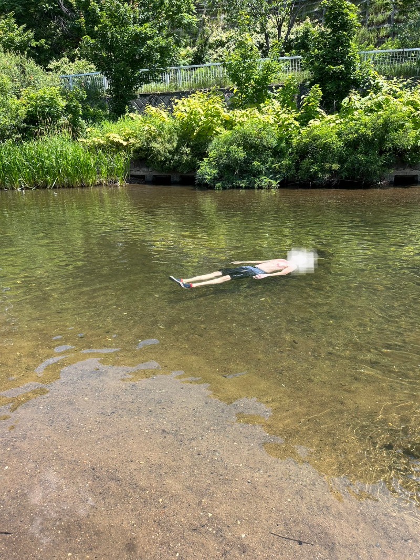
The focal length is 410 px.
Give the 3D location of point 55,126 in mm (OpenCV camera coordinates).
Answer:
(-6315, -6272, 16781)

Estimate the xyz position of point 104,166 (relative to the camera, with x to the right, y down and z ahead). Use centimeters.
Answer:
(-377, -405, 1471)

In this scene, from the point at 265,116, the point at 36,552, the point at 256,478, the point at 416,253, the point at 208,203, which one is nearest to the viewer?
the point at 36,552

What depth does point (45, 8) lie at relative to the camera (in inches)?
1088

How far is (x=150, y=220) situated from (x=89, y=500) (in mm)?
7306

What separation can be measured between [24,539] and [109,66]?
22.1 metres

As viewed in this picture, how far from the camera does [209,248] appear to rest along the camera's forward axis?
6.61 metres

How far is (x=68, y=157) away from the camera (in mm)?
14172

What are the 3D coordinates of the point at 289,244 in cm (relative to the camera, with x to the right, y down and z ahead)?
(127, -57, 661)

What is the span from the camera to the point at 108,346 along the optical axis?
3.56m

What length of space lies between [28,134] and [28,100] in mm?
1606

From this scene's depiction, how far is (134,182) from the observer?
1598 cm

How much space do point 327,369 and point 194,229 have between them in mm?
5253

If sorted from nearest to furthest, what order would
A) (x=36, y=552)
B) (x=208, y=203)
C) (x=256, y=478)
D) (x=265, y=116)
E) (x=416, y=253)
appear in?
1. (x=36, y=552)
2. (x=256, y=478)
3. (x=416, y=253)
4. (x=208, y=203)
5. (x=265, y=116)

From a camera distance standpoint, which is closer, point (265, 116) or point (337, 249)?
point (337, 249)

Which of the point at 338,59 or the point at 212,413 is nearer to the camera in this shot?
the point at 212,413

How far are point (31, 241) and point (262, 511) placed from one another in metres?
6.40

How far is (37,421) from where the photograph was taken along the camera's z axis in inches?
104

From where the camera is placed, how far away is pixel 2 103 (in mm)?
16281

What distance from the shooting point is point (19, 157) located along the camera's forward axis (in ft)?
46.2

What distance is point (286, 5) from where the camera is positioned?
21.8 m

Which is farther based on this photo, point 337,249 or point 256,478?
point 337,249

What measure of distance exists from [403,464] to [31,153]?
48.7 ft
